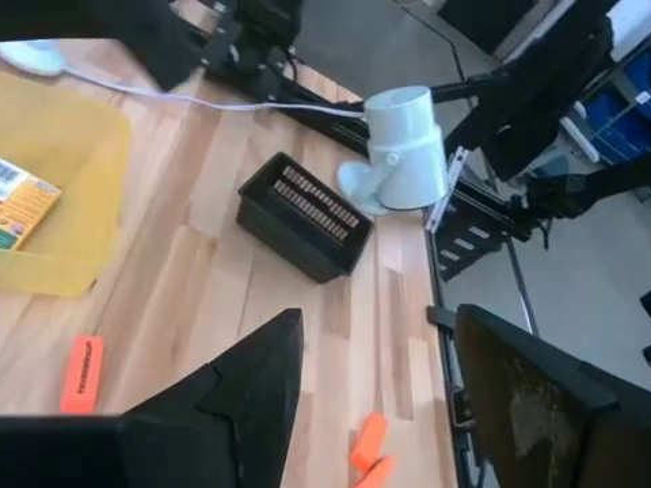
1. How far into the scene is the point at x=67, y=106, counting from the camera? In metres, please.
0.430m
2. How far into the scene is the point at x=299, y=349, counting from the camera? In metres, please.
0.097m
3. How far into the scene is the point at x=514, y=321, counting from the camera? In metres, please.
2.288m
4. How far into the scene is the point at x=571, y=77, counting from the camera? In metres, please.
1.883m
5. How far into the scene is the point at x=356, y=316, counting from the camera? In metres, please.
0.541m
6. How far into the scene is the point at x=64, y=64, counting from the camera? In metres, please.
0.531m
